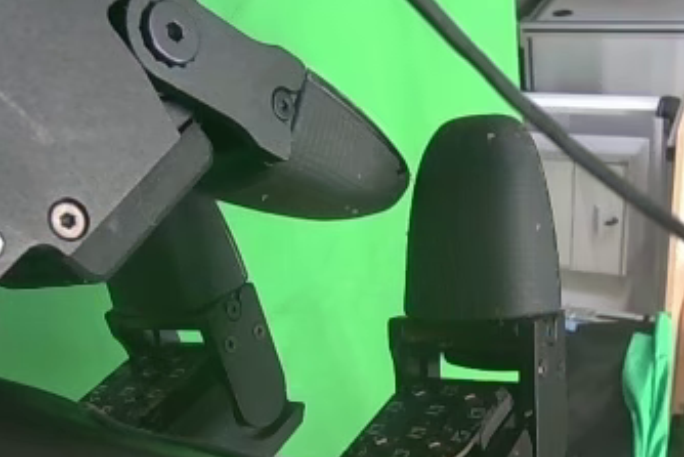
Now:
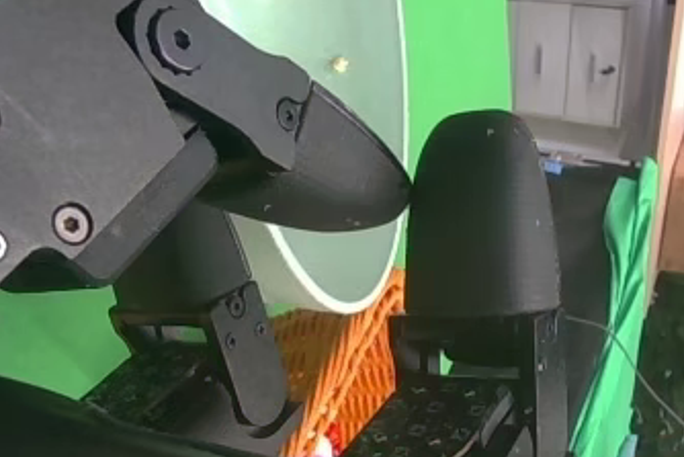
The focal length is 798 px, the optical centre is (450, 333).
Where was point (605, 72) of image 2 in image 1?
[608, 223]
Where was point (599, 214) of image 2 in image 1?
[616, 370]
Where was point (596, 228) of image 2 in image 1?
[615, 385]
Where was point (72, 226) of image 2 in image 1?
on the gripper
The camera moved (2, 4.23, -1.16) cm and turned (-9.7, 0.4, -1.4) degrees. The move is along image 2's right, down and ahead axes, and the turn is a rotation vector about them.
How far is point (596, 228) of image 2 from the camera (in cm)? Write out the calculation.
Same point in image 1: (615, 385)
Lens distortion: small
Corrected for the turn = (615, 385) rotated by (9.7, -0.4, 1.4) degrees = (610, 254)
Shift in y = 254 - 228 = 26 px
Pixels from centre = 254 - 333 = -79 px
Depth = (focal length · move down - pixels from centre · move ahead) / shift = (798 · 4.23 - (-79) · (-1.16)) / 26 = (3375.54 - 91.64) / 26 = 3283.9 / 26 = 126.3 cm
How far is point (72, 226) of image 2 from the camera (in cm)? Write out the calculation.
Same point in image 1: it moves with the camera, so can't triangulate
Estimated depth ≈ 8.1 cm
